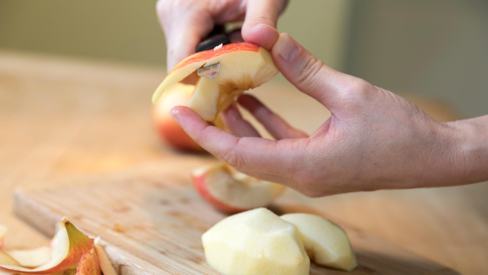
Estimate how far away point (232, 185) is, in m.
0.745
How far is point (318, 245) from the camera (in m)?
0.647
